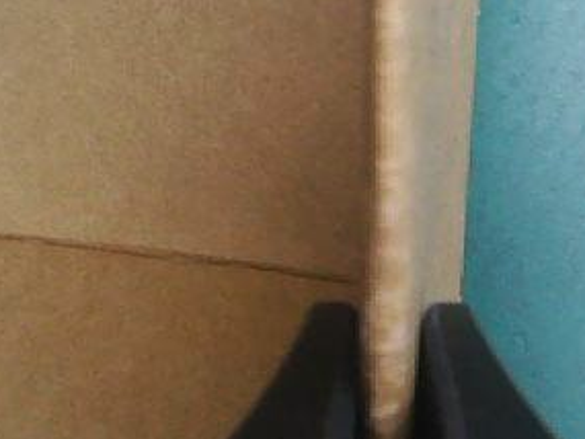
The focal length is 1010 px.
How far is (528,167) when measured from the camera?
0.29 m

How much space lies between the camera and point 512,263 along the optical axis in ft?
0.96

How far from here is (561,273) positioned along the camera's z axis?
0.956ft

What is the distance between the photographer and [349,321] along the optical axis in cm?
11.4

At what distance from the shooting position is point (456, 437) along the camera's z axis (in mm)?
90

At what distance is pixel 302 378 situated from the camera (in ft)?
0.33

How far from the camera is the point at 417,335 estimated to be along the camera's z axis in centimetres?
10.9

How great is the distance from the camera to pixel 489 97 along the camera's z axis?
0.966 ft
